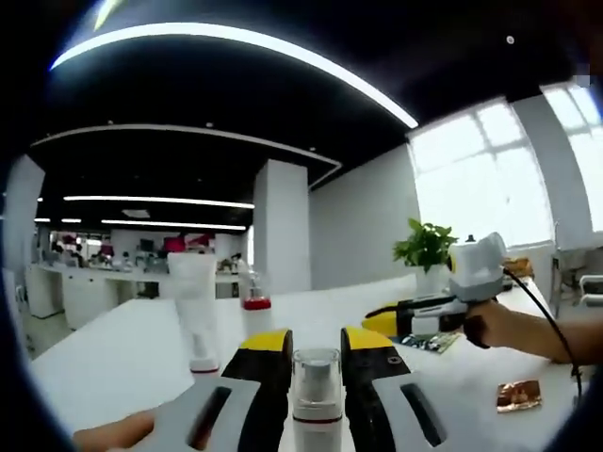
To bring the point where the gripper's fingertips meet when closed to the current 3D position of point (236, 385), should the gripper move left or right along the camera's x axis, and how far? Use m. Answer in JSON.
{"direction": "left", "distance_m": 0.024}

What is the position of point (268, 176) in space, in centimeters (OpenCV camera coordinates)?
(-65.5, -93.6, 289.3)

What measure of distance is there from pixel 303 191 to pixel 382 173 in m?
1.289

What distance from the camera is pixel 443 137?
197.1cm

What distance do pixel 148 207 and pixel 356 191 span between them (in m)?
4.992

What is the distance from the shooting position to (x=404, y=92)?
5.662 feet

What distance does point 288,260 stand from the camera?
2.919 metres

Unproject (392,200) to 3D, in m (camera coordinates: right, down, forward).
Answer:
(1.166, -0.547, 2.673)

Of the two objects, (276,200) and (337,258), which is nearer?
(276,200)

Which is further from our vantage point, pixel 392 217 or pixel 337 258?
pixel 337 258

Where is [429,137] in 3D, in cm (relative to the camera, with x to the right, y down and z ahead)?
(162.4, -138.1, 215.1)

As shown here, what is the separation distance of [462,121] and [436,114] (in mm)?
401

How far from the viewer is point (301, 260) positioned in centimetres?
304.5

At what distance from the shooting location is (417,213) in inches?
92.04

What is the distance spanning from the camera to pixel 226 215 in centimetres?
506.8

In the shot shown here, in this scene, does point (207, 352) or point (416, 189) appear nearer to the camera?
point (207, 352)

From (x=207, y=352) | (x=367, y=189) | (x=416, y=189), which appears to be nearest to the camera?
(x=207, y=352)

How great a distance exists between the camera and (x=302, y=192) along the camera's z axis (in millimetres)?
3206

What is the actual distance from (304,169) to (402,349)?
330.5cm

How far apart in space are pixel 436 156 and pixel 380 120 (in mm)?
912

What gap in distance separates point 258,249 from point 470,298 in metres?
2.990

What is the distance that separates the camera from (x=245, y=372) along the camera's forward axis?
64 mm

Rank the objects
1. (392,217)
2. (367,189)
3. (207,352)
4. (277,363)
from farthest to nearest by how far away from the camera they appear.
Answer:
1. (367,189)
2. (392,217)
3. (207,352)
4. (277,363)

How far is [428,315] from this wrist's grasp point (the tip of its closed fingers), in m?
0.141

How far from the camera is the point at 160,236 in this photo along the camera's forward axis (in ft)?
13.512

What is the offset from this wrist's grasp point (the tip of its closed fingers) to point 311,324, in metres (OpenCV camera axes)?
(0.003, 0.190, 0.398)

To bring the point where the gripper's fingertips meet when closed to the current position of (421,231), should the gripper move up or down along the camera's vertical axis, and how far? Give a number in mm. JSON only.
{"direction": "up", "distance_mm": 86}
